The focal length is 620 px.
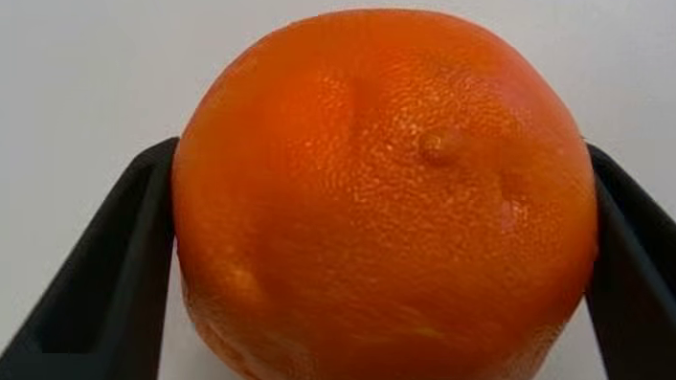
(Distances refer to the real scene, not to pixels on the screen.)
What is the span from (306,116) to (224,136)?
0.01m

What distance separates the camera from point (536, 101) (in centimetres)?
8.9

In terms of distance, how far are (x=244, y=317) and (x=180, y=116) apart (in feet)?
0.31

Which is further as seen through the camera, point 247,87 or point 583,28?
point 583,28

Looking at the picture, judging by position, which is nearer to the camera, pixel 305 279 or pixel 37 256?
pixel 305 279

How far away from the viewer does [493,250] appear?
7.9 cm

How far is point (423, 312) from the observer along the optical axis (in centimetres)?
7.7

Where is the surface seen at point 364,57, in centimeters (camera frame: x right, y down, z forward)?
(0.4, -1.8, 8.6)

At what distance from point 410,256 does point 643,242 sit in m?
0.04

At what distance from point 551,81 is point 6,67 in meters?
0.15

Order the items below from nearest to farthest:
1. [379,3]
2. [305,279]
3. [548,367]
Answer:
1. [305,279]
2. [548,367]
3. [379,3]

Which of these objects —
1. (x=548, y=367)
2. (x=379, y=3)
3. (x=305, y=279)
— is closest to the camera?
(x=305, y=279)

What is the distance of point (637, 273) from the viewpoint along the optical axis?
8.5 centimetres

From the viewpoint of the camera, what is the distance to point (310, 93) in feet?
0.28

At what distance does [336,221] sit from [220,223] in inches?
0.67

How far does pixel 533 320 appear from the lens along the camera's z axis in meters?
0.08

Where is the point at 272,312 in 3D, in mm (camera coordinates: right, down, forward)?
(-9, 16, 81)

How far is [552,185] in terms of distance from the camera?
0.278ft

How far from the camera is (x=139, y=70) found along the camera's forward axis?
167 millimetres

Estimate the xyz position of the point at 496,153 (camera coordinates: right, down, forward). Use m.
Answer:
(0.021, -0.005, 0.081)

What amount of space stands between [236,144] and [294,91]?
0.01 m

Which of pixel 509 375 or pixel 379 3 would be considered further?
pixel 379 3

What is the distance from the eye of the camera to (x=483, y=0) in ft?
0.58
